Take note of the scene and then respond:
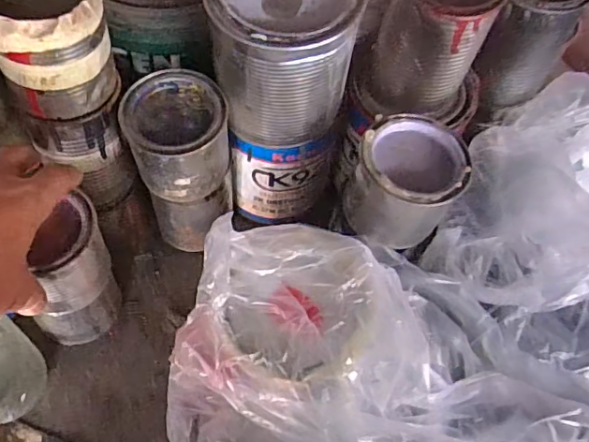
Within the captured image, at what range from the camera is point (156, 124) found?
366 millimetres

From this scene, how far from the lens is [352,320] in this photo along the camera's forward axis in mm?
313

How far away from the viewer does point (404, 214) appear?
0.371 meters

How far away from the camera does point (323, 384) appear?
302mm

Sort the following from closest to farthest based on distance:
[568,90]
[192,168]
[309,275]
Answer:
1. [309,275]
2. [192,168]
3. [568,90]

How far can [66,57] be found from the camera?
0.307 meters

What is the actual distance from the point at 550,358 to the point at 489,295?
0.347 ft

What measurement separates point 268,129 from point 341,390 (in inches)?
7.41

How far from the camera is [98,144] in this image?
37.1 cm

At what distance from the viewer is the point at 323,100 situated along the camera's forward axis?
0.382m

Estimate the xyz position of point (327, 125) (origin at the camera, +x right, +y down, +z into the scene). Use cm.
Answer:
(2.5, -7.4, 41.2)

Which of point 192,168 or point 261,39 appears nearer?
point 261,39

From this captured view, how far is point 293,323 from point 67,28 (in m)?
0.216

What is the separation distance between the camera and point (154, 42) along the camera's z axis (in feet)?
1.271

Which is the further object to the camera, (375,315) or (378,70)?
(378,70)

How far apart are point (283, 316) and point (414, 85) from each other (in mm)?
203

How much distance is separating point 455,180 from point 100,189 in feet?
0.890

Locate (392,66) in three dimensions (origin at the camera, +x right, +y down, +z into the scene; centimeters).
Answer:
(7.3, -11.6, 40.1)

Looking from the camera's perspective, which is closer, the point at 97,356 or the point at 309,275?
the point at 309,275

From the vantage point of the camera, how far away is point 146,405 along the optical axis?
0.419 m

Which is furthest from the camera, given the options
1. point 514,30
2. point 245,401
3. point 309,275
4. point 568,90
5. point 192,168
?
point 568,90

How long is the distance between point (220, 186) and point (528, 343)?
10.83 inches

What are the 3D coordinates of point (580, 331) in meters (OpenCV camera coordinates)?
(0.232, 0.090, 0.454)
